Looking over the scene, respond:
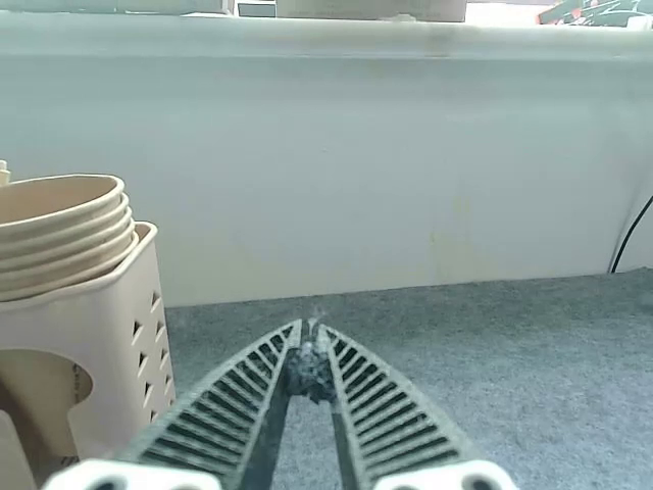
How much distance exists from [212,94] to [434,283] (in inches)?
12.01

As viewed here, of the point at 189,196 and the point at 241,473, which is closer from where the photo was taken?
the point at 241,473

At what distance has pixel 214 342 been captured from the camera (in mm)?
416

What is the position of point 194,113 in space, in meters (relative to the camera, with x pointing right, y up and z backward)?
(-0.129, 0.117, -0.411)

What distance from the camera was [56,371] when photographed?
182 millimetres

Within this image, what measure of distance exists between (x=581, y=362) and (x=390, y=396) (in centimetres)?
35.0

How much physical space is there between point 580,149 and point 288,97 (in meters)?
0.31

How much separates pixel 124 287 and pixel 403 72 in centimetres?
33.1

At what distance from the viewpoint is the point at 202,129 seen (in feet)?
1.37

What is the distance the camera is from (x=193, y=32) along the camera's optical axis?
369mm

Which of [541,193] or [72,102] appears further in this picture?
[541,193]

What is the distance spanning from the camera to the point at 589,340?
0.42 meters

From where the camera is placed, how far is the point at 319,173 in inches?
17.75

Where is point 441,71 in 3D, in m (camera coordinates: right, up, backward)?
(0.095, 0.162, -0.430)

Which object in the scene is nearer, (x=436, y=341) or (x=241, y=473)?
(x=241, y=473)

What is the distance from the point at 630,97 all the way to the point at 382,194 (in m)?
0.27

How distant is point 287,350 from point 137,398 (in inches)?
4.41

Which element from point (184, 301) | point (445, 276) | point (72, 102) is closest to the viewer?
point (72, 102)

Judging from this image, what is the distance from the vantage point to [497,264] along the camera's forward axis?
528mm

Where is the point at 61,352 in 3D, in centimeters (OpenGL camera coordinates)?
(-10.5, -4.0, -17.4)

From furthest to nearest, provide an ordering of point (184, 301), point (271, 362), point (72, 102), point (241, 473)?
point (184, 301)
point (72, 102)
point (271, 362)
point (241, 473)

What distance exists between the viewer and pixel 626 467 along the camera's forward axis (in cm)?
28.6

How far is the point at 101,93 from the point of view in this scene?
1.289 feet
